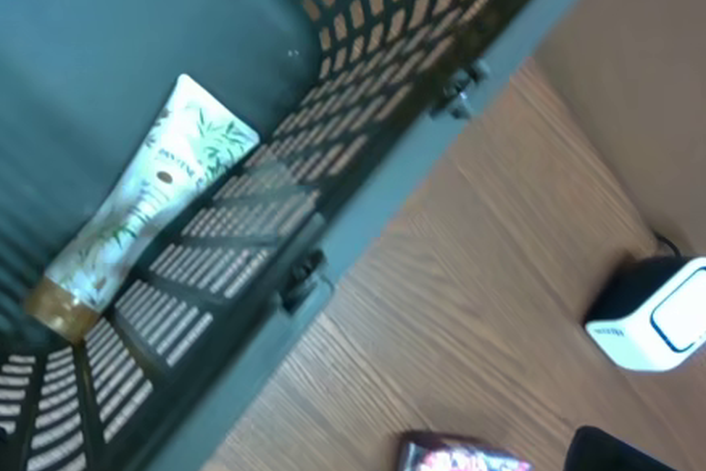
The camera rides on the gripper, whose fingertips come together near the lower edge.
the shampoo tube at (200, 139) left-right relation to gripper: left
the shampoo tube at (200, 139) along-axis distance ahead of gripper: 32.6 centimeters
